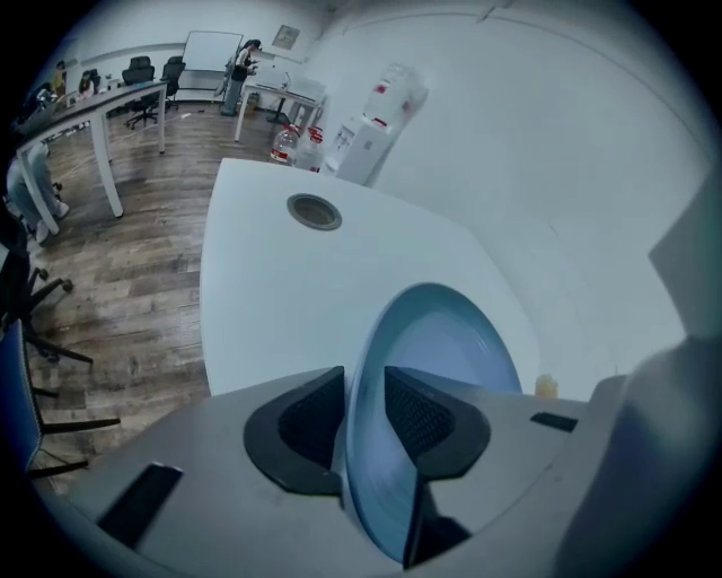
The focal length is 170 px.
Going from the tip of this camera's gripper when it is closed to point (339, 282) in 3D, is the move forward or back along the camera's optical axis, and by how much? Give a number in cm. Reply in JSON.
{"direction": "forward", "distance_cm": 4.1}

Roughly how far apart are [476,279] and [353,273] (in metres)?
0.346

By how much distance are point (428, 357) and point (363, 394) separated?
0.068 meters

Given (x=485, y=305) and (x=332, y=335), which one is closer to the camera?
(x=332, y=335)

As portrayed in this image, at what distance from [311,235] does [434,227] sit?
0.340 metres

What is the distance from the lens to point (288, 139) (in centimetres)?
125.7

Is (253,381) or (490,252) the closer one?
(253,381)

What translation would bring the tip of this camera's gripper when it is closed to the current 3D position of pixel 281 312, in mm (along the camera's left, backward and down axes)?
(66, 0, -36)

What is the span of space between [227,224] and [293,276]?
0.255 ft

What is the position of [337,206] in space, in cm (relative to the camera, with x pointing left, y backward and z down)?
(3.7, -21.8, -11.0)

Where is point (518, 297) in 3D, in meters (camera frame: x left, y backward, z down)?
(-0.701, -0.625, 0.050)

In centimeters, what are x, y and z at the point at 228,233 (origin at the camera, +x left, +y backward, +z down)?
(11.3, -11.6, -4.4)

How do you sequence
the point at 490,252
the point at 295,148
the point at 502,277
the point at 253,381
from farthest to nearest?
the point at 295,148 → the point at 490,252 → the point at 502,277 → the point at 253,381

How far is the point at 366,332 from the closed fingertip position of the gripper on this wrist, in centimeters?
3.3

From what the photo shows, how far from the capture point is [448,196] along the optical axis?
32.32 inches

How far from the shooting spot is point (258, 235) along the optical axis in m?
0.131

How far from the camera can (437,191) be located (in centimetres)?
86.5

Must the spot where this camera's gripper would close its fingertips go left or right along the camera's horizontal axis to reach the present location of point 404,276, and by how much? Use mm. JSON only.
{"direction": "right", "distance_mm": 41}

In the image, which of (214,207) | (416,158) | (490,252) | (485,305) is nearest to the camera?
(214,207)

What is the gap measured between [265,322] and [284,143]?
6.436 feet

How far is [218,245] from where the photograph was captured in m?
0.106

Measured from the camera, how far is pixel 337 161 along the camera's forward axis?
107.0cm

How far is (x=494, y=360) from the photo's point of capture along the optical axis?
17.4 cm

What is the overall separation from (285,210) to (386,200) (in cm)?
22.3

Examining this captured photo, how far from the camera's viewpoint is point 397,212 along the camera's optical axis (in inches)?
12.34

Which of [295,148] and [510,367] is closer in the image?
[510,367]

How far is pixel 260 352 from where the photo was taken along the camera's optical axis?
0.090m
